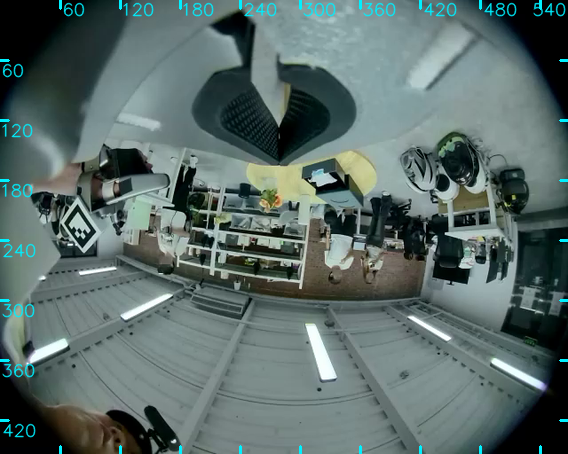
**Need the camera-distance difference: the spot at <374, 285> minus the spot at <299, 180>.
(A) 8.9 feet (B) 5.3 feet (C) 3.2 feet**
(A) 8.9 feet

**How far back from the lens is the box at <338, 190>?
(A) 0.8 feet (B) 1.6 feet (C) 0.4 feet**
(B) 1.6 feet

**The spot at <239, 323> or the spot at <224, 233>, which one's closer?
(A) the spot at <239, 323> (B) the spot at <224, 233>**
(A) the spot at <239, 323>

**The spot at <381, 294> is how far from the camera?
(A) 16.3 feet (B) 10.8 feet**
(B) 10.8 feet

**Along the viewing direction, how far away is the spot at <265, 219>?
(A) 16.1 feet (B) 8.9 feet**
(B) 8.9 feet

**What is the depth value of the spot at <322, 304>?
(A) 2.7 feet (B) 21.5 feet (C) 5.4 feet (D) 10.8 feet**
(D) 10.8 feet

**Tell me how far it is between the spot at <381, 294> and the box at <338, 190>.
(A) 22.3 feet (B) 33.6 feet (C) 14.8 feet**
(C) 14.8 feet

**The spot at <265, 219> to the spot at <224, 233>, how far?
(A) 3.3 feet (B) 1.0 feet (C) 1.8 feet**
(A) 3.3 feet

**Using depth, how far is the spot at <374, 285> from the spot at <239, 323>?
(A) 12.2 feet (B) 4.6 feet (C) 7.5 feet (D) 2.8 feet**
(A) 12.2 feet

